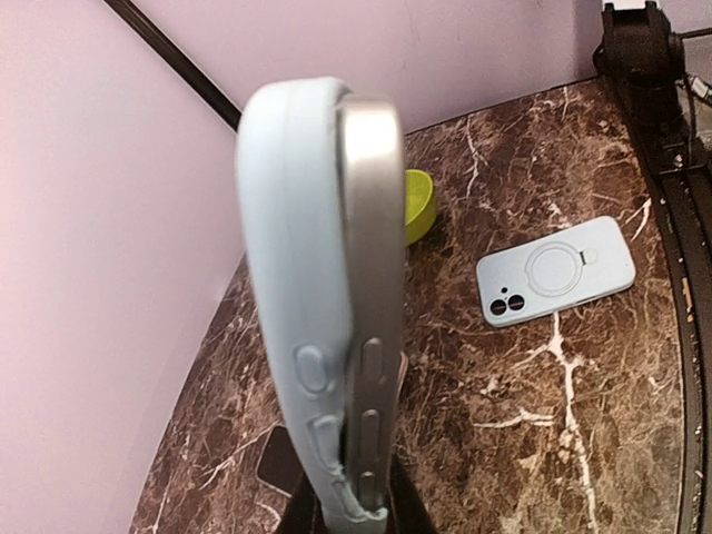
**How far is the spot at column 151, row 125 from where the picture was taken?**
about 66.9 centimeters

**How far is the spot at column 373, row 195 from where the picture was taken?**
about 4.1 centimeters

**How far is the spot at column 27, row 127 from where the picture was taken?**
about 46.6 centimeters

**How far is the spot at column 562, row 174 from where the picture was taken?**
about 39.3 centimeters

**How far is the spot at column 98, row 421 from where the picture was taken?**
about 52.0 centimeters

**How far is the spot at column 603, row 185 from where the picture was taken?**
about 34.6 centimeters

